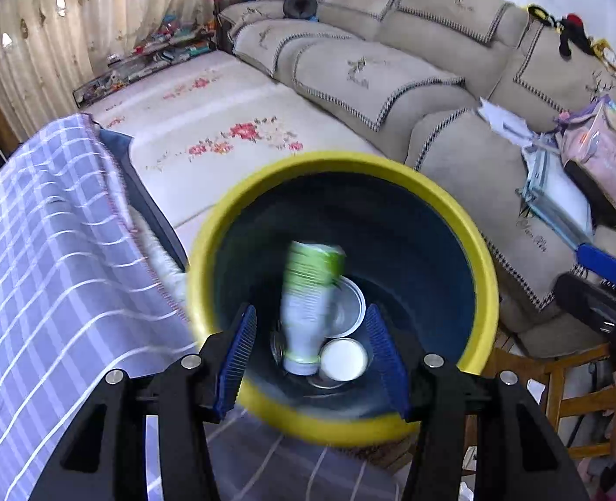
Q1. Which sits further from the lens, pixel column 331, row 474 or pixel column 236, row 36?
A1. pixel column 236, row 36

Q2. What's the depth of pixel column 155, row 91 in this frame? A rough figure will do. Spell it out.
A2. one hundred thirty centimetres

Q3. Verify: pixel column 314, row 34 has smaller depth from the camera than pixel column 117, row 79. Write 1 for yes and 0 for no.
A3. 1

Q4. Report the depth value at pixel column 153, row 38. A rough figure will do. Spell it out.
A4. one hundred forty-five centimetres

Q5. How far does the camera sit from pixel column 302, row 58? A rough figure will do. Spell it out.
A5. ninety-nine centimetres

